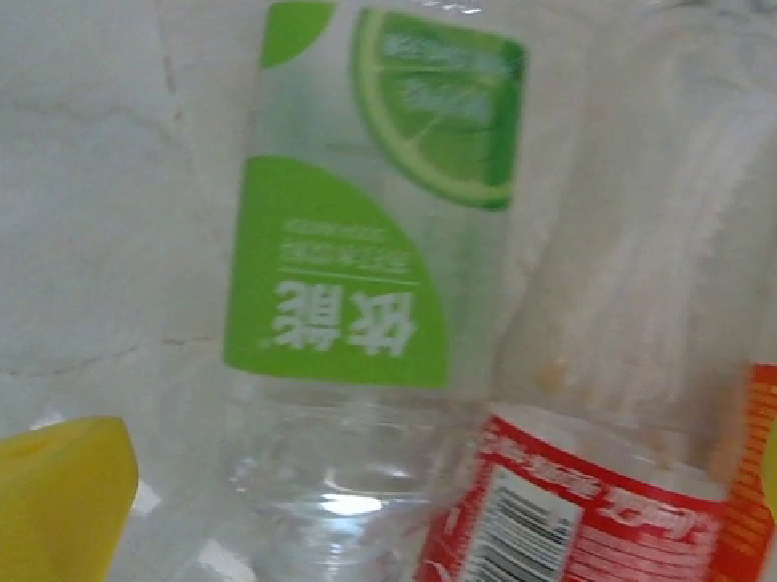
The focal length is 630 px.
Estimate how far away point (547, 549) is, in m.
0.12
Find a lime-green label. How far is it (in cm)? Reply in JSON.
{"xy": [335, 303], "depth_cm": 11.9}
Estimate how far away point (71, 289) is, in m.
0.16
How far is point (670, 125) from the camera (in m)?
0.16
